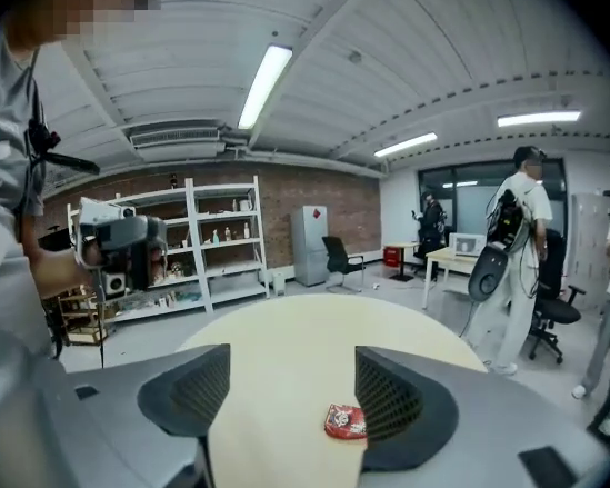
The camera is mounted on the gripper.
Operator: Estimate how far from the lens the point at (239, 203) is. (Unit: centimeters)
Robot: 299.8 centimeters
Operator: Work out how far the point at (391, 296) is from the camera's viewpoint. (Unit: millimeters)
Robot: 2705 millimeters
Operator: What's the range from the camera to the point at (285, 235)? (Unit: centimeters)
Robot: 382.2 centimeters
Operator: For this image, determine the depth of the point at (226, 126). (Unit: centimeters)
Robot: 199.7 centimeters
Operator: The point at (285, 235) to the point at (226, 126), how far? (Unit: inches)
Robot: 95.3 inches
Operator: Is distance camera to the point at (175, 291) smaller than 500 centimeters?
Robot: Yes
